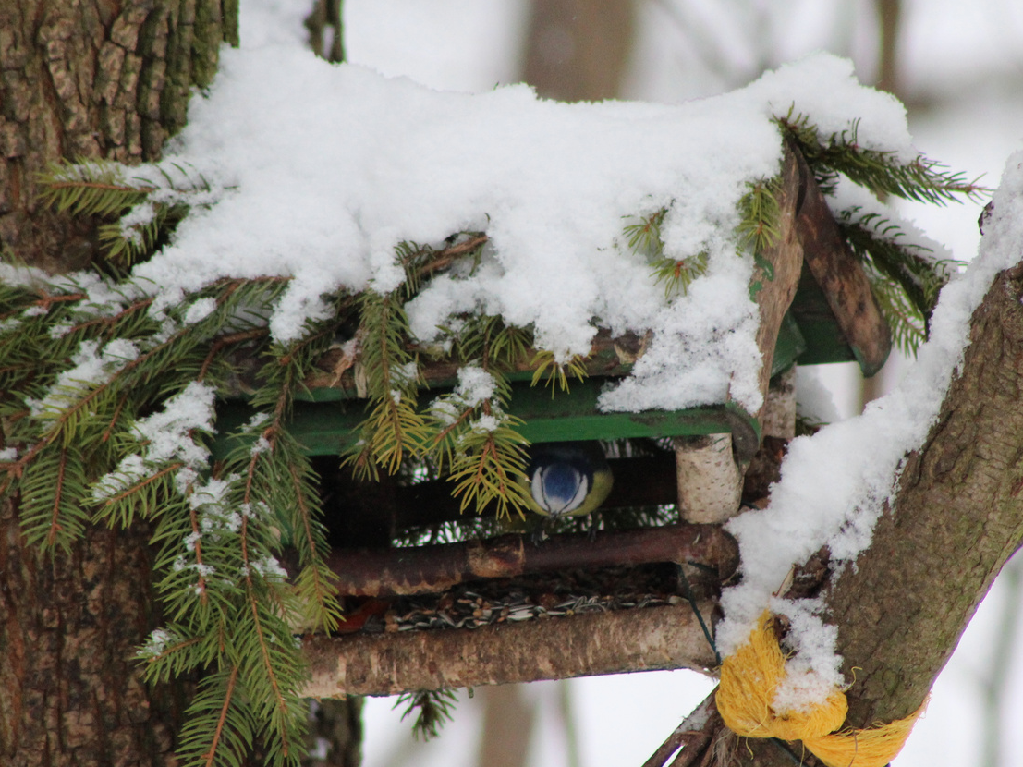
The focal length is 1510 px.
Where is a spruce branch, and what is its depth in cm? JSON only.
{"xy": [874, 166], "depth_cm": 57.8}
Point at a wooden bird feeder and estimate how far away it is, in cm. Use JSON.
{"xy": [595, 564], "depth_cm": 57.4}
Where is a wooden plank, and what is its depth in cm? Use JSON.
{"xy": [528, 408], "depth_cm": 53.2}
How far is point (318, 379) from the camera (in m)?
0.535
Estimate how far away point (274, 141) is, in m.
0.592
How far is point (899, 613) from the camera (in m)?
0.502
